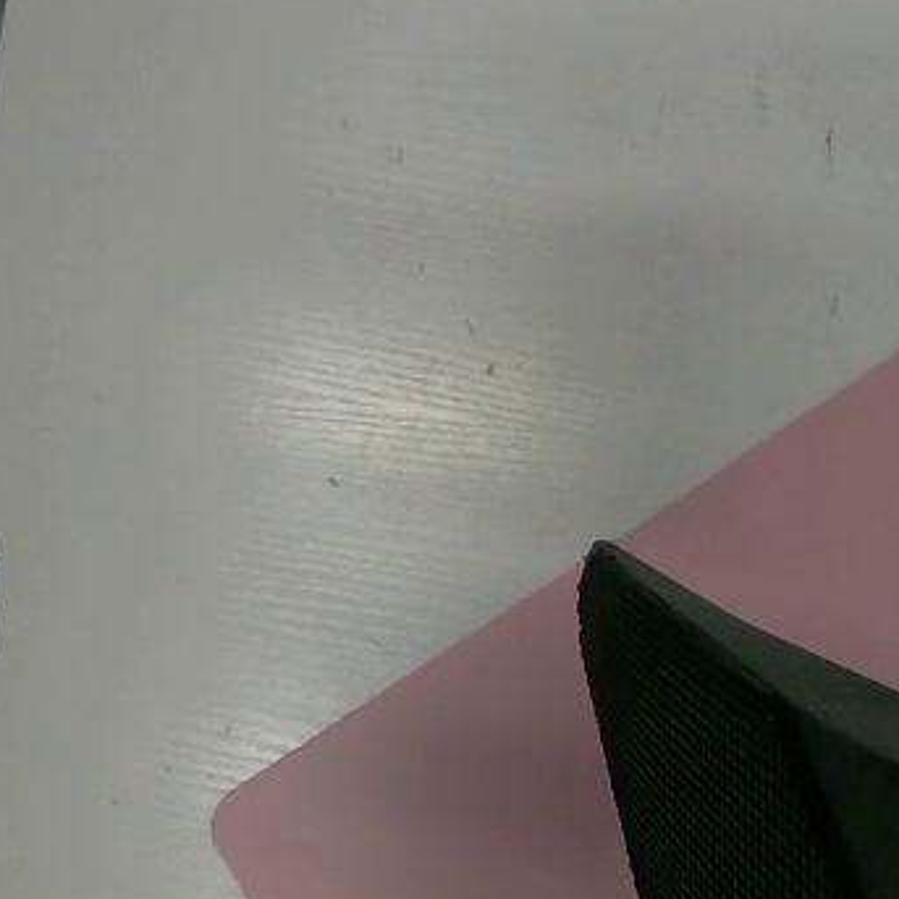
* **the pink clipboard at pixel (431, 858) from gripper fingertips (mm):** 226
